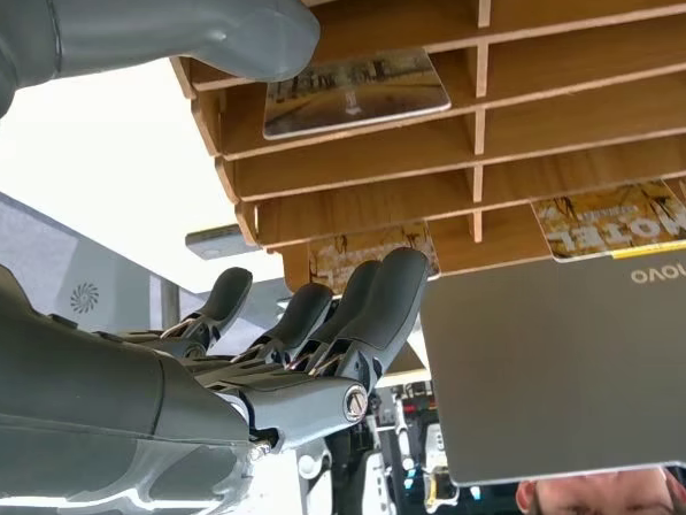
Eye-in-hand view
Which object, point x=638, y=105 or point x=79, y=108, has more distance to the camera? Point x=79, y=108.
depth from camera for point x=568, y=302 355 mm.
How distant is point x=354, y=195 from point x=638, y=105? 121 mm.
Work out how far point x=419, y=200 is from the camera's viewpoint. 228 mm.
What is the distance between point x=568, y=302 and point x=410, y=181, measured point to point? 190 mm.
